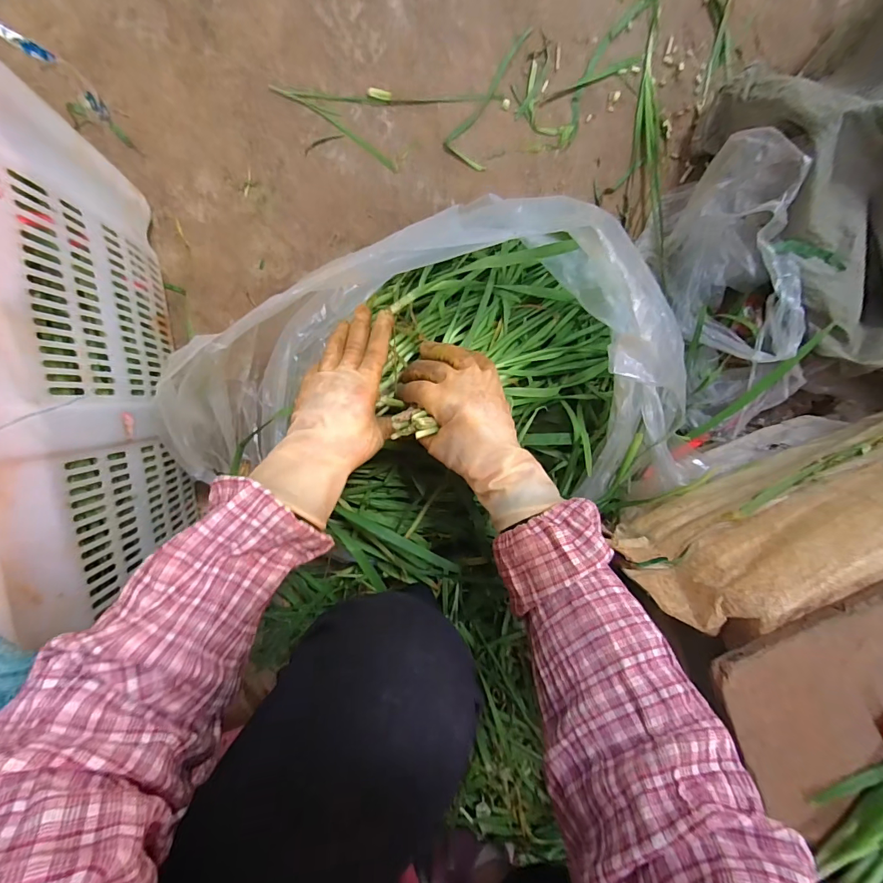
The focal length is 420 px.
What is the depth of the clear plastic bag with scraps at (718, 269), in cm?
56.1
